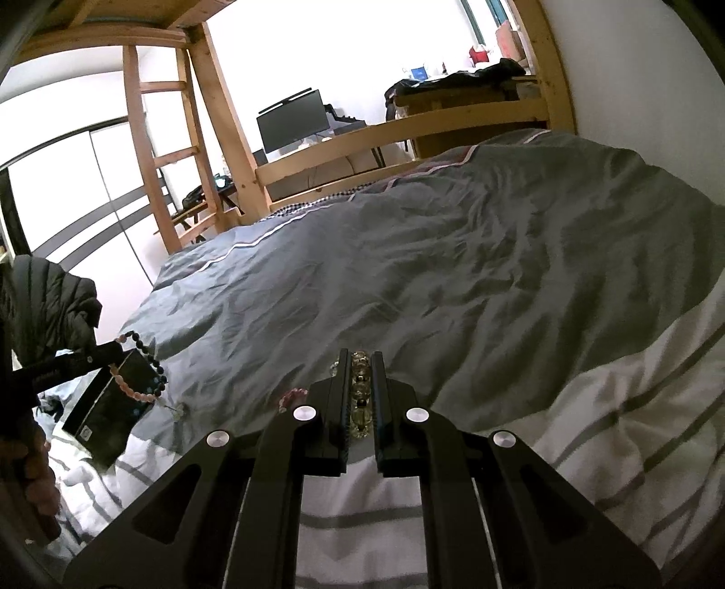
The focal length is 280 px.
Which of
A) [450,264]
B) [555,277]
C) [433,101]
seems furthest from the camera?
[433,101]

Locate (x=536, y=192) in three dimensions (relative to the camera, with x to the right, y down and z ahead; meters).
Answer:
(0.286, -0.166, 0.377)

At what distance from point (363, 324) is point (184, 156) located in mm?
880

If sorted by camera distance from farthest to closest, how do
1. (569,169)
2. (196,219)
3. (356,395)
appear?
(196,219) → (569,169) → (356,395)

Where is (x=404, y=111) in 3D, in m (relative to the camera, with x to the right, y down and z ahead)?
(0.136, -0.597, 0.774)

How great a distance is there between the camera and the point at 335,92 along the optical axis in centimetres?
164.7

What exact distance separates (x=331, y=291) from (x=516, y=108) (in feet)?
2.629

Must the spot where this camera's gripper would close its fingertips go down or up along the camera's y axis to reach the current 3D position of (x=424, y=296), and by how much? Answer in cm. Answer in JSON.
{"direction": "up", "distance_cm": 3.3}

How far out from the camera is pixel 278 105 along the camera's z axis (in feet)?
5.299

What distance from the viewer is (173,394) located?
0.276 metres

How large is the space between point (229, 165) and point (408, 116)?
627mm

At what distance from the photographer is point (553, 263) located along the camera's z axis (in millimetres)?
246

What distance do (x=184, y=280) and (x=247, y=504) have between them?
68.0 cm

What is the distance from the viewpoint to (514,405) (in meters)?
0.163

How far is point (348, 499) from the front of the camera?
0.498 ft

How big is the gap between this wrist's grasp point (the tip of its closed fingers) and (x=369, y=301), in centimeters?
18.9

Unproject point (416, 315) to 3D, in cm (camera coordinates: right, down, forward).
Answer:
(5.3, 2.3, 27.8)

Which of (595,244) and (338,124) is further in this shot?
(338,124)

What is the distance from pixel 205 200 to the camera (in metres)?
1.722

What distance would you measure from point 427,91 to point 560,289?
0.802m

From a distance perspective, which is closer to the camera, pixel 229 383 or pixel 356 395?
pixel 356 395

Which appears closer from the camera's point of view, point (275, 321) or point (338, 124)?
point (275, 321)

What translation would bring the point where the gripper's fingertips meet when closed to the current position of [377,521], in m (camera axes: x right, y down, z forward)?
(0.008, 0.104, 0.001)

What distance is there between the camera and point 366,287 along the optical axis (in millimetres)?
338

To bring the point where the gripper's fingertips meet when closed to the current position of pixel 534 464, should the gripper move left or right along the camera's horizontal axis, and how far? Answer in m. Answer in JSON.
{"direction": "right", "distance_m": 0.044}

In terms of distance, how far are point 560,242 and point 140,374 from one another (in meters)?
0.569

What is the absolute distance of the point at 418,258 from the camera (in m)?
0.347
